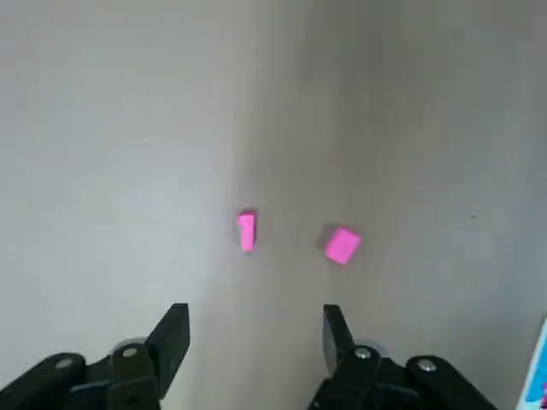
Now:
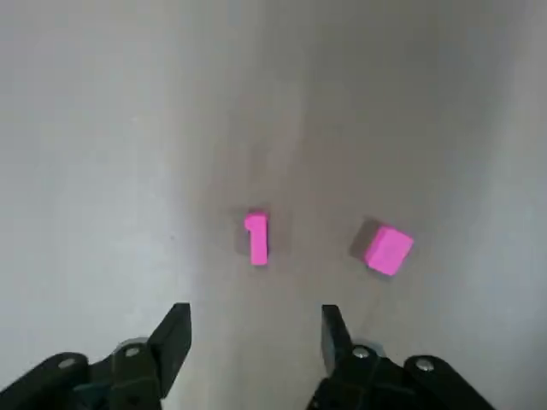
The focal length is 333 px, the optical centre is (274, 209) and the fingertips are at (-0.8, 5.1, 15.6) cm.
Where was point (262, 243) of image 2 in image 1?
[250, 237]
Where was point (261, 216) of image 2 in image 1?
[249, 216]
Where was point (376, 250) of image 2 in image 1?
[333, 245]
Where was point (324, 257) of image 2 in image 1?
[295, 249]
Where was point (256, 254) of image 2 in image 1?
[245, 245]
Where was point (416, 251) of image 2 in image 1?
[364, 247]
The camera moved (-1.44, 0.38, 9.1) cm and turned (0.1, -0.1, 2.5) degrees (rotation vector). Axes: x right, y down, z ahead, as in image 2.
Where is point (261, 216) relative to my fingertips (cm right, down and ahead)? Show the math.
Same point in image 1: (249, 216)
Lens distortion: small
Without the rotation = (249, 216) rotated by (-0.1, 0.1, -2.5) degrees = (250, 218)
Shift in x = 250 - 261 = -11 px
Pixels from centre = 250 - 274 = -24 px
Depth = (focal length × move right - pixels from centre × move ahead) / shift = (333 × (-1.44) - (-24) × 9.1) / (-11) = (-479.52 - (-218.4)) / (-11) = -261.12 / (-11) = 23.7 cm
Right of the camera = (x - centre x) × depth / focal length = (261 - 274) × 23.7 / 333 = -0.9 cm
Down from the camera = (y - centre y) × depth / focal length = (216 - 209) × 23.7 / 333 = 0.5 cm
From the fingertips = (right, down, depth) - fingertips = (-0.9, 0.5, 23.7) - (-0.8, 5.1, 15.6) = (-0.1, -4.6, 8.1) cm
Between the fingers? no
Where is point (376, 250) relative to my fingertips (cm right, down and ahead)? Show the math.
Same point in image 1: (333, 245)
Lens distortion: small
Without the rotation = (333, 245) rotated by (-0.1, 0.1, -2.5) degrees = (335, 243)
Shift in x = 335 - 376 = -41 px
Pixels from centre = 335 - 274 = 61 px
Depth = (focal length × move right - pixels from centre × move ahead) / shift = (333 × (-1.44) - 61 × 9.1) / (-41) = (-479.52 - 555.1) / (-41) = -1034.62 / (-41) = 25.2 cm
Right of the camera = (x - centre x) × depth / focal length = (376 - 274) × 25.2 / 333 = 7.7 cm
Down from the camera = (y - centre y) × depth / focal length = (250 - 209) × 25.2 / 333 = 3.1 cm
From the fingertips = (right, down, depth) - fingertips = (7.7, 3.1, 25.2) - (-0.8, 5.1, 15.6) = (8.5, -2.0, 9.6) cm
Between the fingers? no
